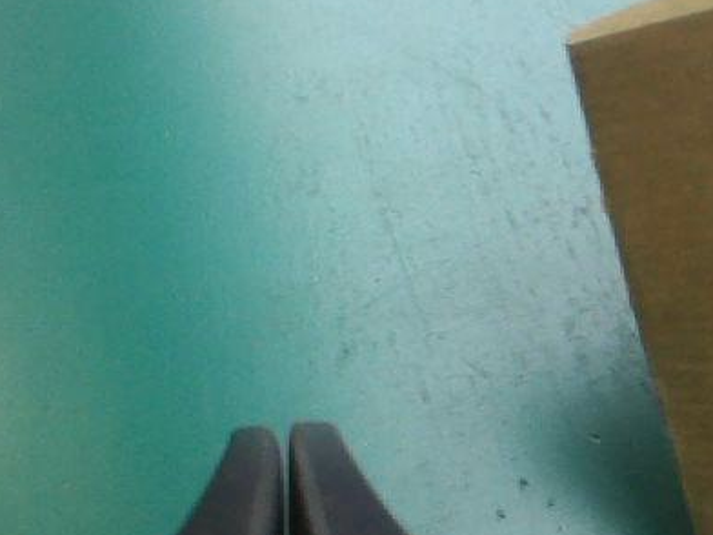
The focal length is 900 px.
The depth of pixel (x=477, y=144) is 0.379m.
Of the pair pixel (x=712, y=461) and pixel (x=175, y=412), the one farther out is pixel (x=175, y=412).
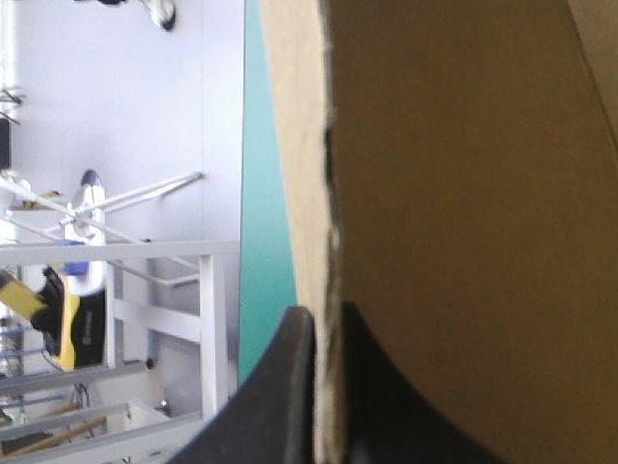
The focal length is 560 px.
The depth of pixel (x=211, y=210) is 2.098m.
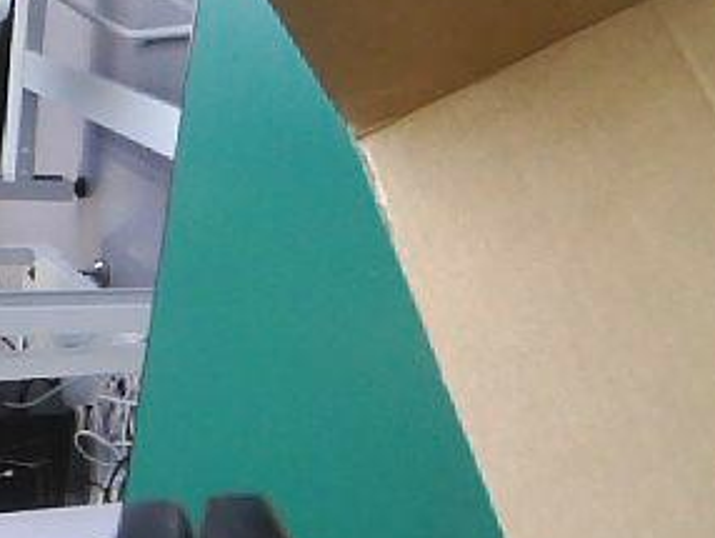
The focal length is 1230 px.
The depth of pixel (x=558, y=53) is 0.329m.
